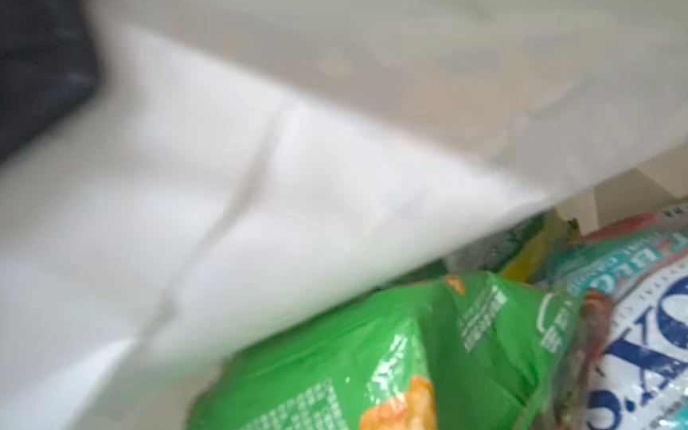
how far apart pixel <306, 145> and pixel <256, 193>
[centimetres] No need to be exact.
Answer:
1 cm
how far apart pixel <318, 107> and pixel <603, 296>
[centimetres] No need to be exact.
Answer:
12 cm
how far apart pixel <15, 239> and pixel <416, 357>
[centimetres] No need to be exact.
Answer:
6 cm
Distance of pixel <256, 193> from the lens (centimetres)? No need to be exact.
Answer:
9 cm
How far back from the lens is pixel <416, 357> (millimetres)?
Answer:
99 mm
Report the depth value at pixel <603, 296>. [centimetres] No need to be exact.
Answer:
16 cm
